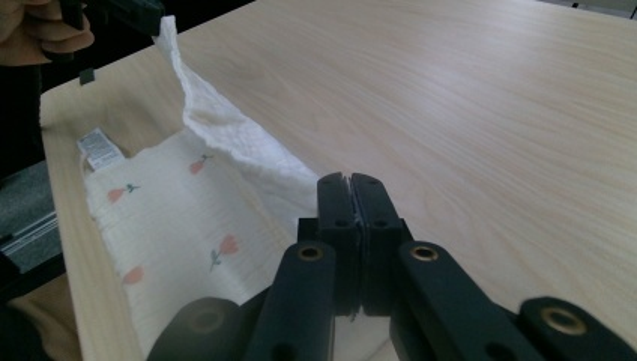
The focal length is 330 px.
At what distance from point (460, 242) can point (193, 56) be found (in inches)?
17.10

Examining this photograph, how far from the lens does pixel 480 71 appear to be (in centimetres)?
34.2

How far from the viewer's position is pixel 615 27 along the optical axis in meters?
0.356

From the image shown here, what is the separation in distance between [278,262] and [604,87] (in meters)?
0.330

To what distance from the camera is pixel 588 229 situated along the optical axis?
211 millimetres

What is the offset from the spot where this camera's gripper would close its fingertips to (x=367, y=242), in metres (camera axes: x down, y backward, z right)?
(0.009, 0.033, 0.003)

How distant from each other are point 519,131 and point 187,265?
28.9 centimetres

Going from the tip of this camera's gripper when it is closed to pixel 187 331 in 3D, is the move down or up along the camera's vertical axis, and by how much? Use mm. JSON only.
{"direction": "down", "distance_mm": 17}

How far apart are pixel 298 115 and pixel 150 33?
14.7 centimetres

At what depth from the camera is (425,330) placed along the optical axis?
56mm

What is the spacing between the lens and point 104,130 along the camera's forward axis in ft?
1.246

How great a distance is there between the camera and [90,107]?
422 millimetres

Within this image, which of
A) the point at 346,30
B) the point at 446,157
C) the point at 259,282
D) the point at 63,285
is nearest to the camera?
the point at 259,282

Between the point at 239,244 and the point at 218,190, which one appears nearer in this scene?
the point at 239,244

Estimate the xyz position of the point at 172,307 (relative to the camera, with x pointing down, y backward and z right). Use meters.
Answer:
(0.086, -0.218, -0.098)

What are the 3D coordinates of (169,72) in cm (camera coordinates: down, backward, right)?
(-14.8, -45.0, -20.6)

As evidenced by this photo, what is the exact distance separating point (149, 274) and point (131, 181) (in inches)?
4.47

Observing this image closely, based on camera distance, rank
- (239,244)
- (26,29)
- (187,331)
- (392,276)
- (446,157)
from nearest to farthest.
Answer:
(187,331) → (392,276) → (239,244) → (446,157) → (26,29)

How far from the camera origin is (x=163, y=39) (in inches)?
10.43

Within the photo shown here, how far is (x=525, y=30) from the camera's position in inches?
15.01

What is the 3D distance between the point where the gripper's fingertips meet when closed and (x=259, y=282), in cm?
13.4

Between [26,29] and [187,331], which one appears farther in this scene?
[26,29]

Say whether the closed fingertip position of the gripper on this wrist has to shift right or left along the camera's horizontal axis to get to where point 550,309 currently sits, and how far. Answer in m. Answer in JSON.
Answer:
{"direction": "right", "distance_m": 0.030}

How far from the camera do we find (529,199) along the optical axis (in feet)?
0.761

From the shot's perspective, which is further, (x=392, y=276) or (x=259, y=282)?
(x=259, y=282)

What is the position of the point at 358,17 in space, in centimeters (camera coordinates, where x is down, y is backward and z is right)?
(-23.5, -47.1, 5.9)

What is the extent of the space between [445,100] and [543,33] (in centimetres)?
16.8
